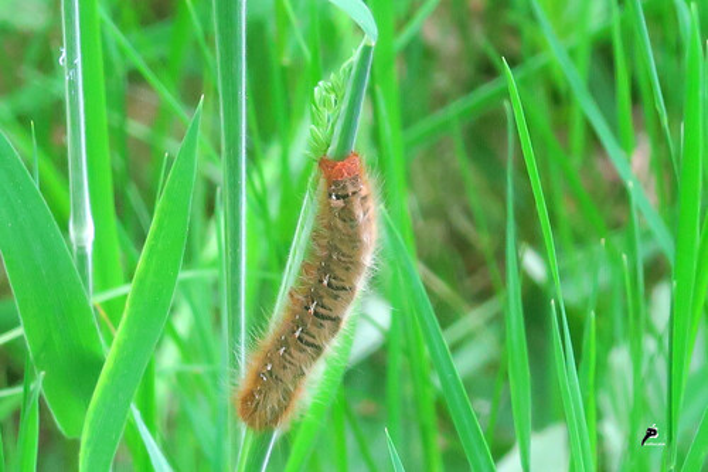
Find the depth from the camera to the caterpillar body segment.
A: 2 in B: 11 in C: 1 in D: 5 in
B: 11 in
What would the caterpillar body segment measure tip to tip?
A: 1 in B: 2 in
B: 2 in
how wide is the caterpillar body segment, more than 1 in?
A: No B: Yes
A: No
